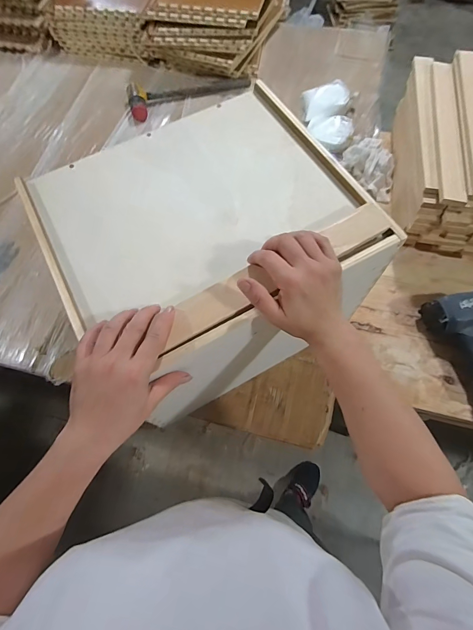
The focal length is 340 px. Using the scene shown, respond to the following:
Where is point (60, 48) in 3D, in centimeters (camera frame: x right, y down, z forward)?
(-52.3, -78.8, 102.2)

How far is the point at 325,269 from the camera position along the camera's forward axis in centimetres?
35.5

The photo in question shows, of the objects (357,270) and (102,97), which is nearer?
(357,270)

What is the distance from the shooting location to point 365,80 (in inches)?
36.45

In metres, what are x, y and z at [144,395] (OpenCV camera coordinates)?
(-0.091, 0.079, 0.332)

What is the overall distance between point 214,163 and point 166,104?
0.593m

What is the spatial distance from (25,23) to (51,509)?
1291 mm

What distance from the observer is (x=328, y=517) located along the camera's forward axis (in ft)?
3.932

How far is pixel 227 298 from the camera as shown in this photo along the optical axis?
0.376m

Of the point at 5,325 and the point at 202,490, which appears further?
the point at 202,490

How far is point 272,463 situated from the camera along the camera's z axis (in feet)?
4.192

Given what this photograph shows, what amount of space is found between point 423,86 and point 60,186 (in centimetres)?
72.3

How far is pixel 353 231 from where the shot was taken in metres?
0.407

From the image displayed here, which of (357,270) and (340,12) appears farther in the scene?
(340,12)

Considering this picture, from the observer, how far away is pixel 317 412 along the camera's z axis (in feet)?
1.911

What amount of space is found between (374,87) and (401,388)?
2.640 ft

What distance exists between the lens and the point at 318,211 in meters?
0.436

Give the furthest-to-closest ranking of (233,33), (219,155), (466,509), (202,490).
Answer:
1. (202,490)
2. (233,33)
3. (219,155)
4. (466,509)

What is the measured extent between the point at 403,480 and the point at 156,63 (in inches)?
46.00

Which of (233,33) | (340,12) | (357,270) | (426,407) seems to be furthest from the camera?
(340,12)

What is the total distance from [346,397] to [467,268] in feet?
1.725

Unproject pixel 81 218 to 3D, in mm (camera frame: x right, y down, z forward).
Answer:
(-207, -129, 455)

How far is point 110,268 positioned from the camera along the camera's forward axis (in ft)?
1.387
